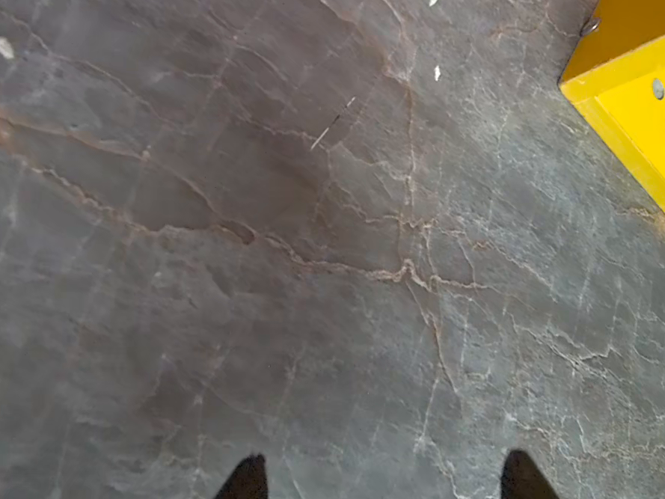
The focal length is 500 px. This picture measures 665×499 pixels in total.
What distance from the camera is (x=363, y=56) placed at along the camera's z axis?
6.98 inches

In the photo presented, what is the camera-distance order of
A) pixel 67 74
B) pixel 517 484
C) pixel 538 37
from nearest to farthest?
pixel 517 484 < pixel 67 74 < pixel 538 37

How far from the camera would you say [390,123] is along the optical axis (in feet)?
0.59

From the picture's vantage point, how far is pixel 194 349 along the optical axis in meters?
0.15

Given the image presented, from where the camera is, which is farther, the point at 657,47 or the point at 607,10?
the point at 607,10

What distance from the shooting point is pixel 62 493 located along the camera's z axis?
13.6 centimetres

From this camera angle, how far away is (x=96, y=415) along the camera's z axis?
0.14m

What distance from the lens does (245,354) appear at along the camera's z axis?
154 millimetres

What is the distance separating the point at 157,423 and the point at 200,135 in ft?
0.25

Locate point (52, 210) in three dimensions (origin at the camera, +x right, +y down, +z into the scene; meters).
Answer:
(-0.071, -0.010, 0.138)

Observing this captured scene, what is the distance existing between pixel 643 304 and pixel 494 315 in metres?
0.09

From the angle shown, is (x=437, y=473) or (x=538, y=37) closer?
(x=437, y=473)

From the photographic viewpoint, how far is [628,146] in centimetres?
21.8

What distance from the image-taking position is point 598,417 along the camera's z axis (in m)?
0.21

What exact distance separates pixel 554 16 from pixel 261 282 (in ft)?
0.58

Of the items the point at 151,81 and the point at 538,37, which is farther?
the point at 538,37

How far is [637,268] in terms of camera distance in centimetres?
22.6

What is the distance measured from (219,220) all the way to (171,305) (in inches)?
1.01

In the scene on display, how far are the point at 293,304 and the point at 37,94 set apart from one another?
0.09 meters

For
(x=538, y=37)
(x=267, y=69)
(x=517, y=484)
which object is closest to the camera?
(x=517, y=484)

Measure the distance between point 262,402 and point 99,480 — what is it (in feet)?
0.14

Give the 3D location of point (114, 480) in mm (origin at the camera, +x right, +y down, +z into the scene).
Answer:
(-53, 53, 140)

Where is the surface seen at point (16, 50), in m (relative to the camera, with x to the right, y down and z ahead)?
(-0.082, -0.049, 0.137)
